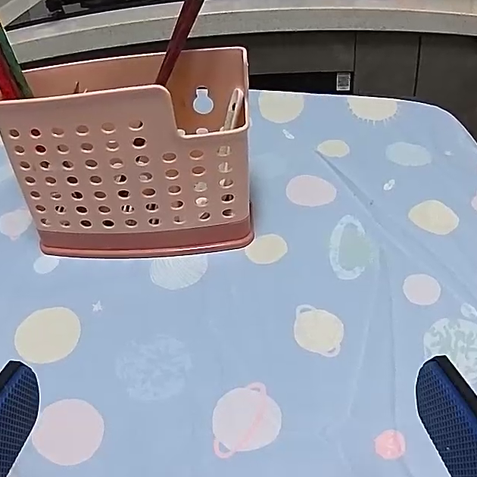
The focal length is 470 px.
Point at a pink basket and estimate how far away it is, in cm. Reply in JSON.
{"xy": [110, 176], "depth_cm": 33.0}
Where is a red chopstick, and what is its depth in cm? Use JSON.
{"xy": [194, 1], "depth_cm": 28.4}
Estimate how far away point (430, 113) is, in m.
0.52
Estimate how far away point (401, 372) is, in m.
0.28
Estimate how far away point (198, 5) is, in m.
0.28
